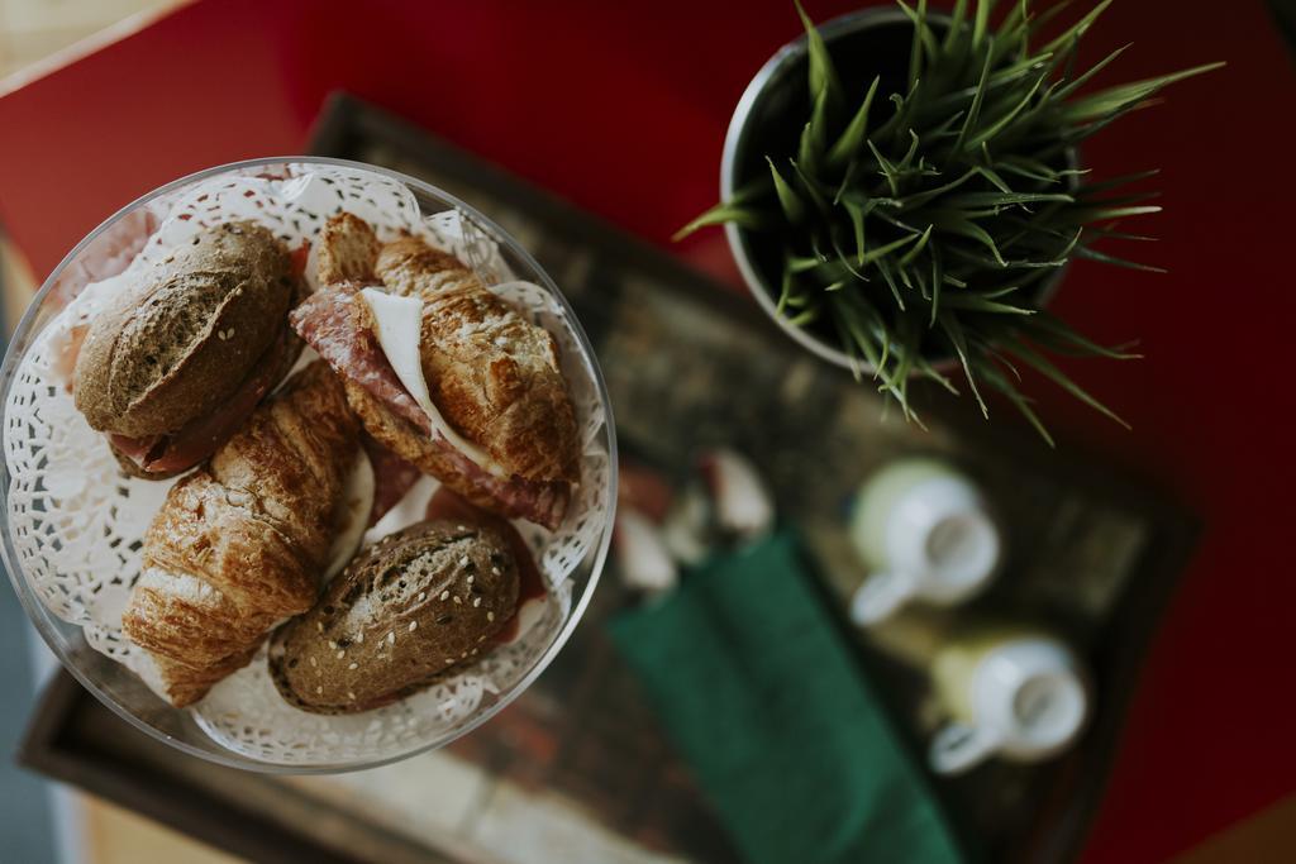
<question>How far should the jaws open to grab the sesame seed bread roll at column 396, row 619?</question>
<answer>approximately 5.1 cm</answer>
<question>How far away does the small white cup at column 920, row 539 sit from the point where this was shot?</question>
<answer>approximately 69.6 cm</answer>
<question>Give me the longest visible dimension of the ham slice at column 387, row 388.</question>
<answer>approximately 11.6 cm</answer>
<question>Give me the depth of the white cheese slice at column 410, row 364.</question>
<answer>approximately 47.0 cm</answer>
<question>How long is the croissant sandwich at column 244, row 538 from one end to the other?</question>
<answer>approximately 12.5 cm</answer>
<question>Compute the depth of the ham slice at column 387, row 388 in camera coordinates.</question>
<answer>approximately 47.4 cm</answer>
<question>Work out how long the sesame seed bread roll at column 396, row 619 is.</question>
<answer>approximately 9.5 cm</answer>
